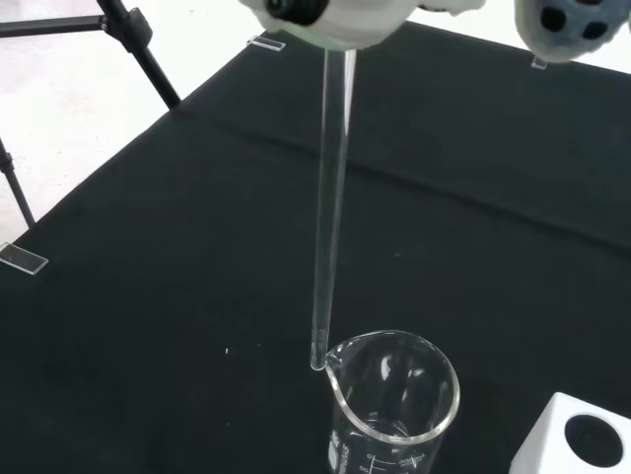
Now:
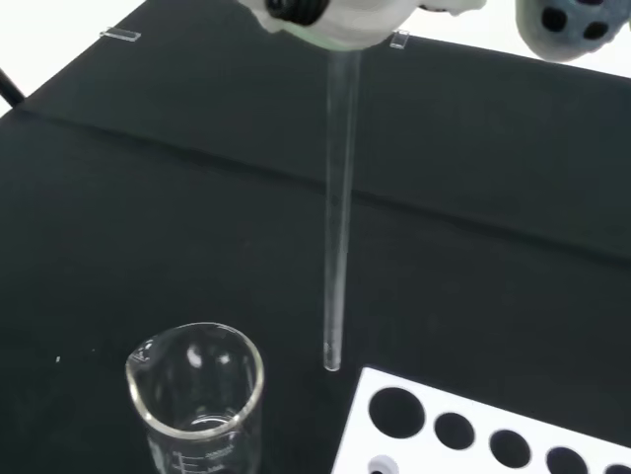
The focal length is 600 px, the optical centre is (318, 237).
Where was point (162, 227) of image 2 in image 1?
[315, 232]
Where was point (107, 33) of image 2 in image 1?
[254, 41]
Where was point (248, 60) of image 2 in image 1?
[388, 74]
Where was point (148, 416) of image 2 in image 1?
[353, 416]
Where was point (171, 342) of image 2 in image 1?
[362, 346]
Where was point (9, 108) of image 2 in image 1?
[167, 109]
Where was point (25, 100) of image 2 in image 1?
[181, 102]
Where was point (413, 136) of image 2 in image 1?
[560, 159]
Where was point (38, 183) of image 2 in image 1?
[200, 182]
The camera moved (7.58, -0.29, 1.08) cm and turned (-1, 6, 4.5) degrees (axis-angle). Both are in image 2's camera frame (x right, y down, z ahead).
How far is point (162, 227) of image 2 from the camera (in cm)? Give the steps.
Same point in image 1: (315, 232)
Lens distortion: small
Corrected for the turn = (315, 232) rotated by (1, -6, -4.5) degrees = (251, 224)
Parallax in x = 251 - 162 = 89 px
Pixels from centre = 251 - 318 = -67 px
Depth = (focal length * move right - pixels from centre * move ahead) / parallax = (600 * 7.58 - (-67) * 1.08) / 89 = (4548 - (-72.36)) / 89 = 4620.36 / 89 = 51.9 cm
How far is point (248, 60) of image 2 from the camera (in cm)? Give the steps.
Same point in image 1: (388, 74)
Lens distortion: small
Corrected for the turn = (388, 74) rotated by (1, -6, -4.5) degrees = (312, 61)
Parallax in x = 312 - 248 = 64 px
Pixels from centre = 312 - 318 = -6 px
Depth = (focal length * move right - pixels from centre * move ahead) / parallax = (600 * 7.58 - (-6) * 1.08) / 64 = (4548 - (-6.48)) / 64 = 4554.48 / 64 = 71.2 cm
